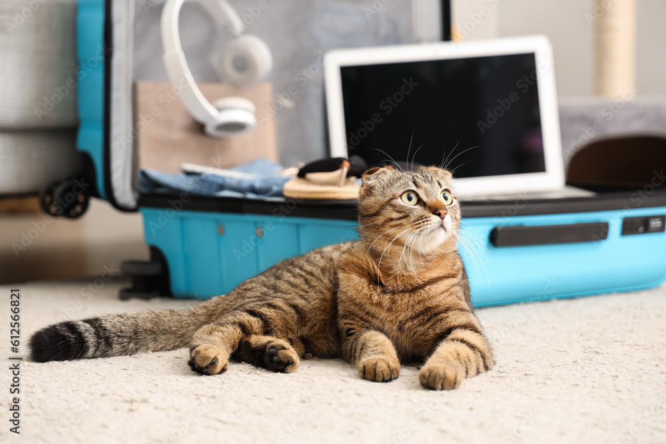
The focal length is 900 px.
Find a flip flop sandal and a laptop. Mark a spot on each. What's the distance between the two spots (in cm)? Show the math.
Flip flop sandal: at (327, 180), depth: about 109.7 cm
Laptop: at (454, 114), depth: about 125.6 cm
Offset across the image: about 20.3 cm
Depth offset = 125.6 - 109.7 = 15.9 cm
Distance = sqrt(offset across the image^2 + depth offset^2) = sqrt(20.3^2 + 15.9^2) = 25.8 cm
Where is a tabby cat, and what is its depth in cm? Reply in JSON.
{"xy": [327, 299], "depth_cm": 94.7}
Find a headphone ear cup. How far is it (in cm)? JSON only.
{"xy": [246, 61], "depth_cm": 144.0}
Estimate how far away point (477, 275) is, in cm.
109.3
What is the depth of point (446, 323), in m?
0.898
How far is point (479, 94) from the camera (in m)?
1.261
